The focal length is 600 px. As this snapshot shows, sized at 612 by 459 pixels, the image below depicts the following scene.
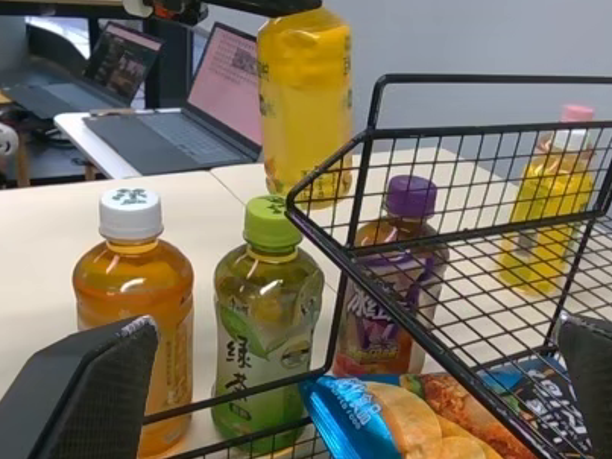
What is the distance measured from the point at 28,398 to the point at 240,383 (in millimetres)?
259

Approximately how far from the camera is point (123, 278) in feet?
0.945

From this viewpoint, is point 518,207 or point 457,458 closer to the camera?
point 457,458

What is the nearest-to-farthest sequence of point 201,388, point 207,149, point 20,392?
point 20,392 < point 201,388 < point 207,149

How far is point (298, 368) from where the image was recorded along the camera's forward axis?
0.321 meters

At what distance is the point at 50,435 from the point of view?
0.063 meters

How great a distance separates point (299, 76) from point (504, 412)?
255mm

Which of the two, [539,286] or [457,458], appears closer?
[457,458]

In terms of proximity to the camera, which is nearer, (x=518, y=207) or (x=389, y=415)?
(x=389, y=415)

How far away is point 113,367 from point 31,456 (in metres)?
0.021

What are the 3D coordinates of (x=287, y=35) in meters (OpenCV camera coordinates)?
(-0.010, -0.109, 0.346)

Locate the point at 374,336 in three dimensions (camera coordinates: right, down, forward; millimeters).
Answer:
(42, 67, 362)

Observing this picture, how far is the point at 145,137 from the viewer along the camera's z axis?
3.873 feet

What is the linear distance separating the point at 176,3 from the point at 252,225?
0.144 meters

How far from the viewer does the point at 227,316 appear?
0.309 m

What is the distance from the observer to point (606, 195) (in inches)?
13.27

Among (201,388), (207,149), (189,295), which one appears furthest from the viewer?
(207,149)

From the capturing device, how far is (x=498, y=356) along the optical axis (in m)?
0.459

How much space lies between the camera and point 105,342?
0.264ft

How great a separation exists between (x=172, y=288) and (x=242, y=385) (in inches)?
2.64

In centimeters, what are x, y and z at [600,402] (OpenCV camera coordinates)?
(4.5, 2.6, 8.7)

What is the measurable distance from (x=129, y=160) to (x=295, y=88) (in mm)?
774

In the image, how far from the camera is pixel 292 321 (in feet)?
0.999
